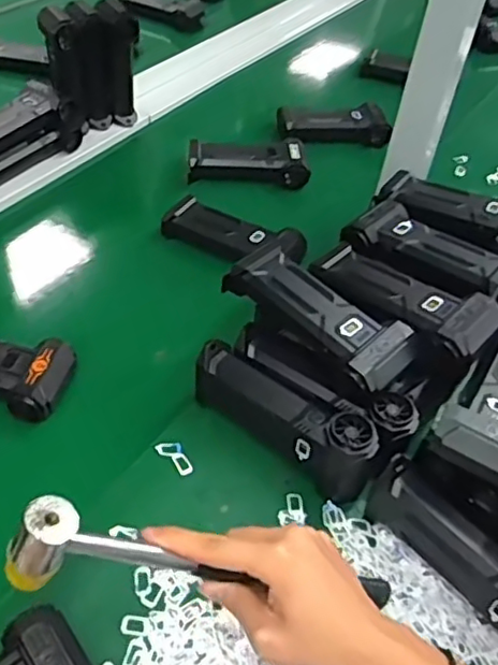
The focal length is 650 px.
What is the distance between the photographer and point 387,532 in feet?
1.663

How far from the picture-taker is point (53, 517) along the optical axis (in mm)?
361

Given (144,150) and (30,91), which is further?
(144,150)

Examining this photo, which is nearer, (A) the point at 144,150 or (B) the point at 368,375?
(B) the point at 368,375

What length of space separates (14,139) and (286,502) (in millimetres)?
524

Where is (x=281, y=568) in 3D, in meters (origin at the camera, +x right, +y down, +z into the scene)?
(0.017, 0.129, 0.370)

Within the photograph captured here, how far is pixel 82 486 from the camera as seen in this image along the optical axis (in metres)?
0.531

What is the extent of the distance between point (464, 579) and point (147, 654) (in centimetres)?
21.7

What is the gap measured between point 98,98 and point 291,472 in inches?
22.92

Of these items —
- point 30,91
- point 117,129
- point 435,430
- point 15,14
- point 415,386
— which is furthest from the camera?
point 15,14

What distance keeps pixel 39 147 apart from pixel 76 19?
16.4cm

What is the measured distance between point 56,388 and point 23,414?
36 mm

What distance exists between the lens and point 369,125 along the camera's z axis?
0.903 metres

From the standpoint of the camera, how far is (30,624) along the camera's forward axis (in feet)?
1.339

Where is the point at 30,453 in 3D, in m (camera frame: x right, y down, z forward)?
(-0.183, 0.101, 0.544)

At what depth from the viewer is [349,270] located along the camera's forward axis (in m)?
0.579

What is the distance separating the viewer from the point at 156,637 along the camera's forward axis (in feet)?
1.457

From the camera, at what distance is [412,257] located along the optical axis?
1.969 ft

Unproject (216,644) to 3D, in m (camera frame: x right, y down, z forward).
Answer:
(-0.022, 0.203, 0.444)

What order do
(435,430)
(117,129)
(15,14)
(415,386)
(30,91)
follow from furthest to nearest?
(15,14) → (117,129) → (30,91) → (415,386) → (435,430)

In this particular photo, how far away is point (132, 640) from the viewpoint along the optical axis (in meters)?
0.443

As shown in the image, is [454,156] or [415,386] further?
[454,156]

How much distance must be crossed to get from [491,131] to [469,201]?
323 millimetres
